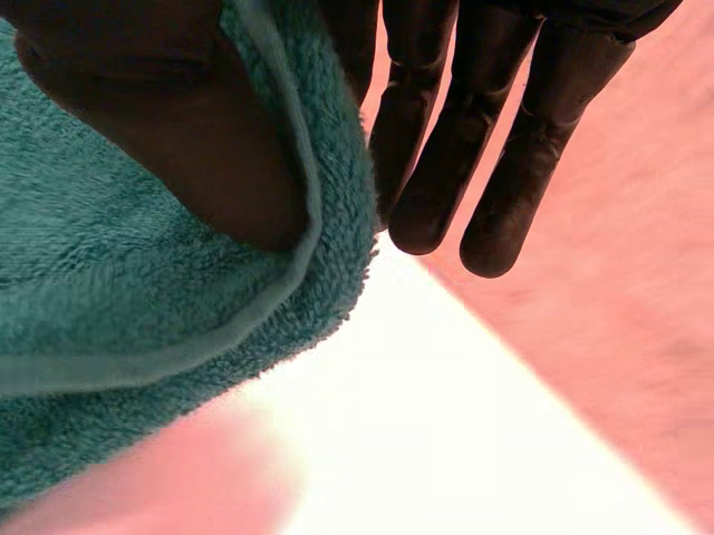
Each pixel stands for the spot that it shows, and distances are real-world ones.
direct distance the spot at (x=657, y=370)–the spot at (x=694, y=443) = 4 in.
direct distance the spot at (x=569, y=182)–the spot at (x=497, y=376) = 11 in.
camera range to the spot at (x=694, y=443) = 22 in.
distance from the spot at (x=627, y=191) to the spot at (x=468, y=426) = 14 in.
